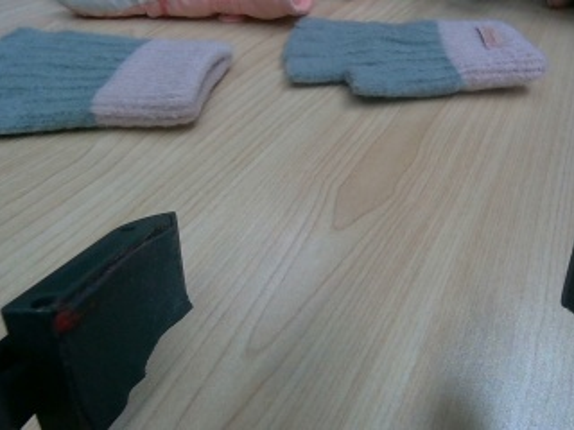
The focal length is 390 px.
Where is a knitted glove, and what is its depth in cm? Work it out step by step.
Position in the image: (422, 58)
Edge pixels: (284, 56), (544, 61)
Apparent span = √((544 - 284)² + (61 - 56)²) = 260 px
Real span ≈ 16.0 cm
Depth = focal length · real span / apparent span = 390 · 16.0 / 260 = 24.0 cm
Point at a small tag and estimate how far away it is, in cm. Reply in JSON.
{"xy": [492, 36], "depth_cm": 24.9}
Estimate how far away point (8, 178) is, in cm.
17.4
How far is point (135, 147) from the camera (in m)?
0.192
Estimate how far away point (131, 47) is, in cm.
23.8
